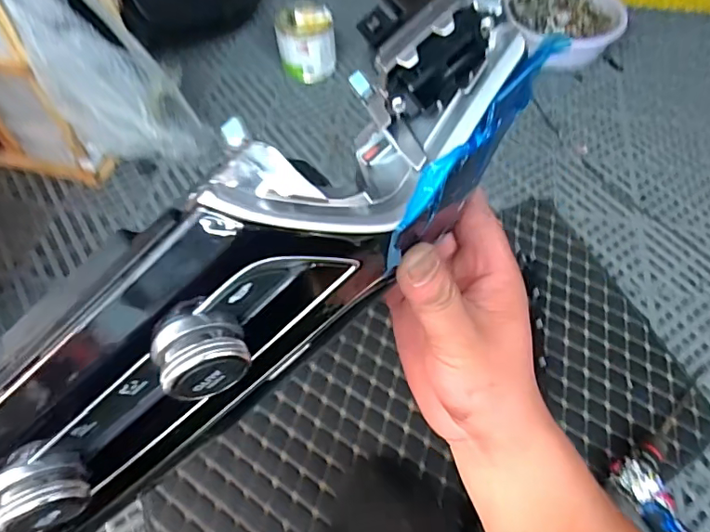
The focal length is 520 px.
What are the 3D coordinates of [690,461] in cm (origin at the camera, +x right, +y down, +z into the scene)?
(60.9, 35.6, 90.0)

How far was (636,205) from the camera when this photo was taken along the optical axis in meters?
1.279

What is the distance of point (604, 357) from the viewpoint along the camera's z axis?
1.020m

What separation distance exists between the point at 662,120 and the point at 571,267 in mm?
652

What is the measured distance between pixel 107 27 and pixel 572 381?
4.138 feet

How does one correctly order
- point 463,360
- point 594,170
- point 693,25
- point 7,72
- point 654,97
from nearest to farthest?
point 463,360, point 7,72, point 594,170, point 654,97, point 693,25

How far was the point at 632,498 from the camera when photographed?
80.7 centimetres

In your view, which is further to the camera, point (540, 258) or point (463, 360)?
point (540, 258)

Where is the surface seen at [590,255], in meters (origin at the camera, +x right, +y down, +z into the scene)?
(0.554, -0.024, 1.184)

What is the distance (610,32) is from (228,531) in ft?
5.543

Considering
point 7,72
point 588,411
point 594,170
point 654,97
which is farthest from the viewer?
point 654,97

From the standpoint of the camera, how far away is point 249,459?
0.940m

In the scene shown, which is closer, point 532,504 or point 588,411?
point 532,504

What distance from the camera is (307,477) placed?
0.917m

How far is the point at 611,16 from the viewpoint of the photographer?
1.587 metres

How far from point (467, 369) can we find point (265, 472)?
0.774 m

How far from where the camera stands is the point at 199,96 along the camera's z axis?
1537mm

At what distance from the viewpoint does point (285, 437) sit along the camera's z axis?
3.159 feet

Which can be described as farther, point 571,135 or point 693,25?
point 693,25

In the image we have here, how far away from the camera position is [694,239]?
48.20 inches

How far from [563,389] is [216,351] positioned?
943 mm

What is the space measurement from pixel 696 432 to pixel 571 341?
0.273 metres

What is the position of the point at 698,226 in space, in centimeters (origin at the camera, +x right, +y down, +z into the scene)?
(85.3, -9.9, 124.0)
